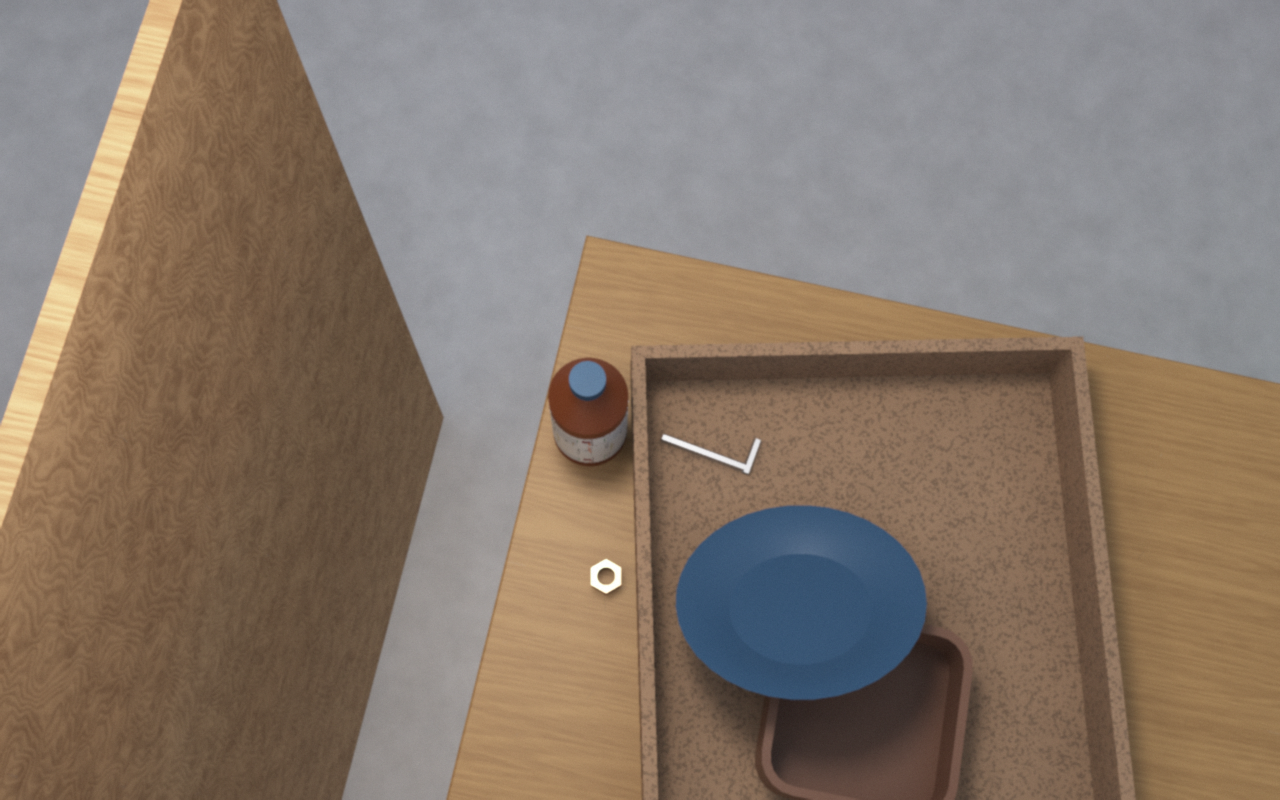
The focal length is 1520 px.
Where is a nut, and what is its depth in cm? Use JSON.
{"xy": [609, 567], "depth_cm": 134.3}
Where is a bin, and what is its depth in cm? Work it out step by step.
Position in the image: (875, 732)
Edges: (762, 711), (967, 711)
Size in pixels = 967 - 762 = 205 px
Physical size: about 17.1 cm
Depth = focal length * physical size / size in pixels = 1520 * 17.1 / 205 = 126.8 cm
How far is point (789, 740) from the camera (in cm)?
131.2
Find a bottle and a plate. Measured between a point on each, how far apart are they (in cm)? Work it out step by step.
Bottle: at (589, 411), depth: about 125.4 cm
Plate: at (801, 602), depth: about 128.4 cm
Offset in the image plane: about 24.0 cm
Depth offset = 128.4 - 125.4 = 3.0 cm
Distance = sqrt(offset in the image plane^2 + depth offset^2) = sqrt(24.0^2 + 3.0^2) = 24.2 cm
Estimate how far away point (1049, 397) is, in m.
1.404
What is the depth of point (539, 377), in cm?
233.1
